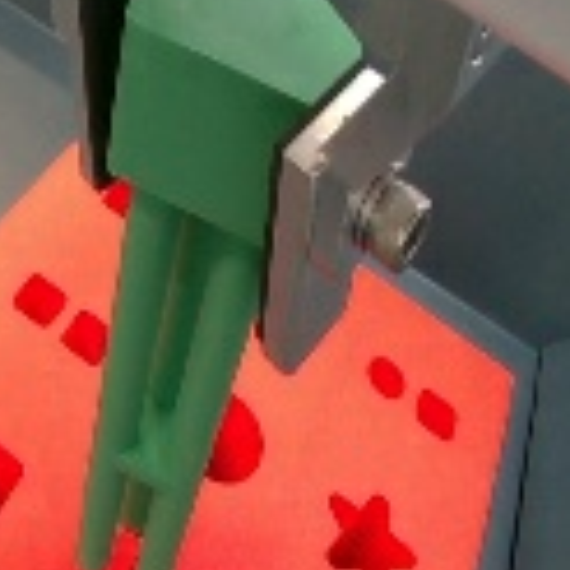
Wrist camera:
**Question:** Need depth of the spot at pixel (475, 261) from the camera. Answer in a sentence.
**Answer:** The spot at pixel (475, 261) sits 46.1cm from the camera.

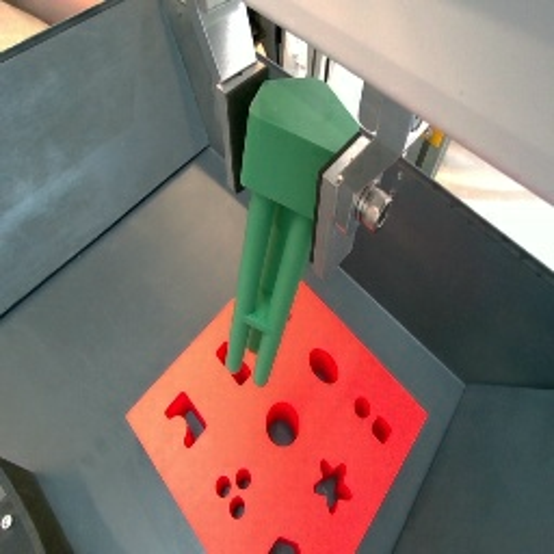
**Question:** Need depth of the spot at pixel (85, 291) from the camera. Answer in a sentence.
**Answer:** The spot at pixel (85, 291) sits 46.9cm from the camera.

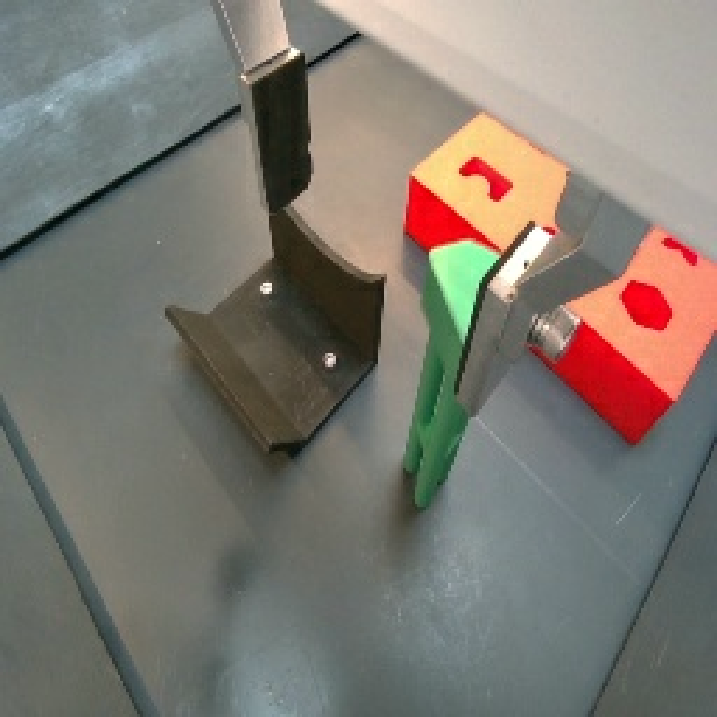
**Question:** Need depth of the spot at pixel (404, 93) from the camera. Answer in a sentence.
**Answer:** The spot at pixel (404, 93) sits 50.7cm from the camera.

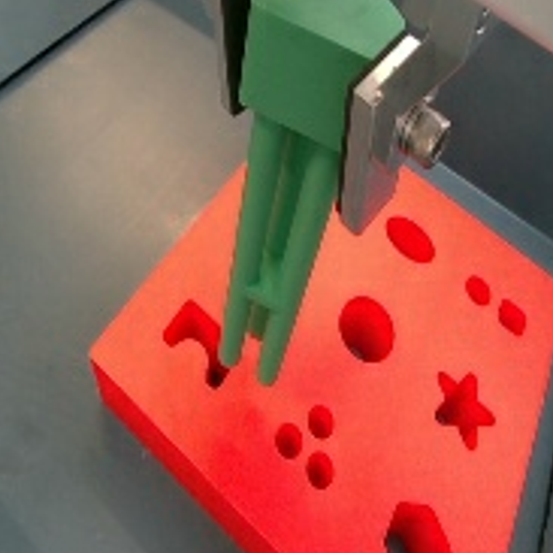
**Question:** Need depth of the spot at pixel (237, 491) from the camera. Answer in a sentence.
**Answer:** The spot at pixel (237, 491) sits 24.6cm from the camera.

